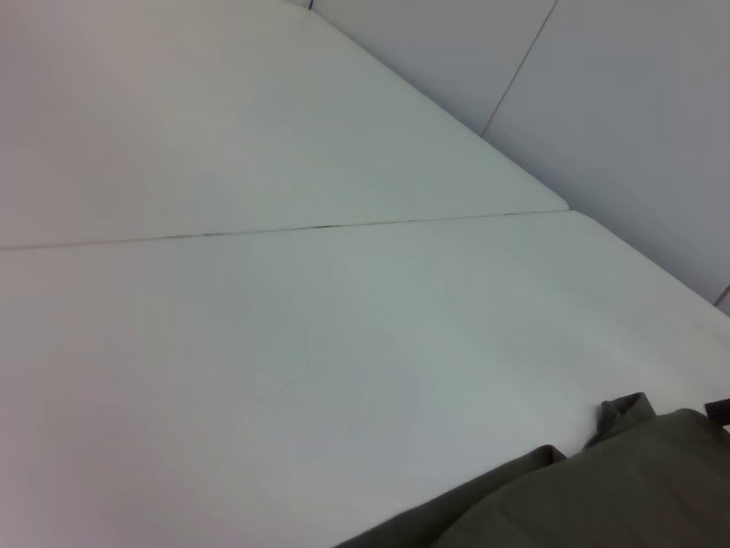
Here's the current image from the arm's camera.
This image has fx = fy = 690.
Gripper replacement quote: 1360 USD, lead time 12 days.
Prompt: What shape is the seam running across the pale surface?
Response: A thin, nearly straight line

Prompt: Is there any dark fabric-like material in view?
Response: Yes, there's some dark, fabric-like material in the lower right.

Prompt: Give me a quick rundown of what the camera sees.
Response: Mostly a pale, smooth surface split by a thin seam, with greyish panels beyond its edge at the upper right. A dark olive, cloth-like item with folds pokes in at the bottom right. The rest of the surface looks empty.

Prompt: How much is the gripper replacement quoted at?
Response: The gripper replacement is quoted at 1360 USD.

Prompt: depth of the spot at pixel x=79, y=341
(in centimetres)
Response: Somewhere near 34.2 cm.

